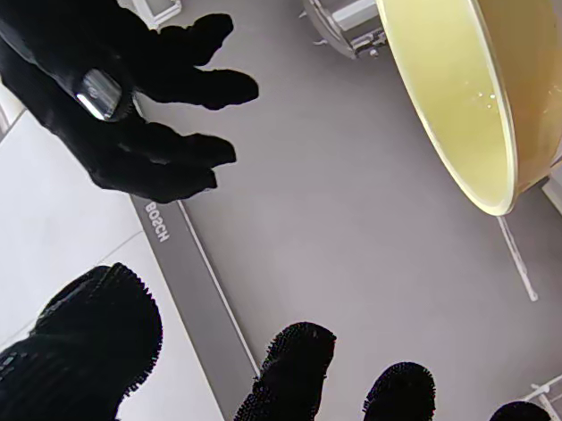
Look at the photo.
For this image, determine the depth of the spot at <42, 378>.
64 mm
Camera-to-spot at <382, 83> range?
561 mm
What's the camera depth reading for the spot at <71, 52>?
187 mm
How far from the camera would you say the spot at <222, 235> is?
542 mm
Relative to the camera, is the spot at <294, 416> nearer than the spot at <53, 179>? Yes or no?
Yes
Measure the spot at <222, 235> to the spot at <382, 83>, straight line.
246 mm
